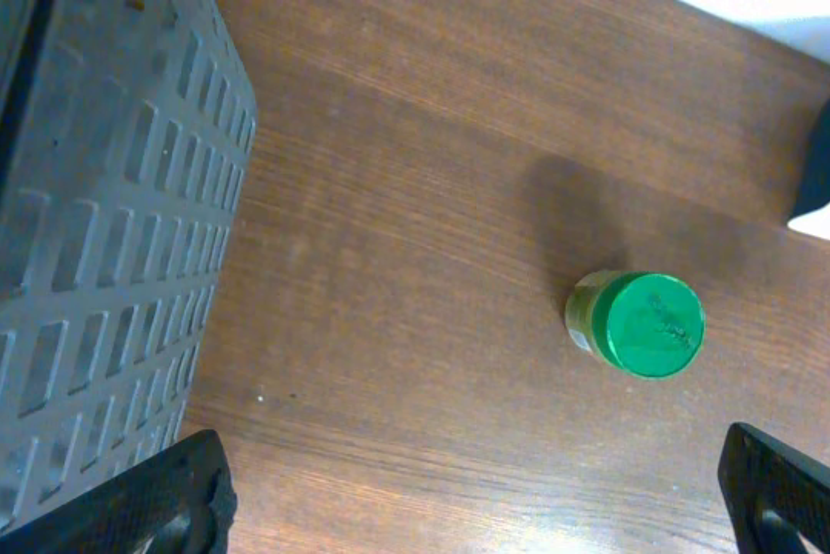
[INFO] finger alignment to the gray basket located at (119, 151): 11.6 cm left; 3.8 cm up
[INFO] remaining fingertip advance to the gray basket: 9.1 cm
